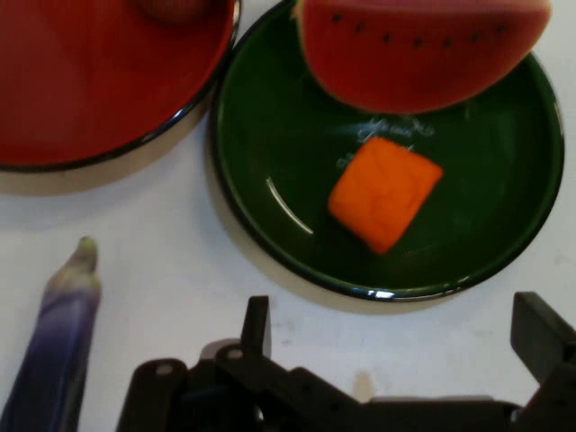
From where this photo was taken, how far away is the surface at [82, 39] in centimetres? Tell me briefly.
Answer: That's 39.3cm.
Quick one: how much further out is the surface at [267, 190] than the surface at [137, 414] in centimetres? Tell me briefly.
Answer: 25.6cm, approximately.
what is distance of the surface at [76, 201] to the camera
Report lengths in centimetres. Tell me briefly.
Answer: Depth: 35.9cm.
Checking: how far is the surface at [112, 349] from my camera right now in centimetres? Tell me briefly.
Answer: About 33.1cm from the camera.
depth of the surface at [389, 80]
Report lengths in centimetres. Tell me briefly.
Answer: Maybe 35.5cm.
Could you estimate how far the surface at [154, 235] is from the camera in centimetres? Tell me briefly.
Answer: Roughly 35.4cm from the viewpoint.
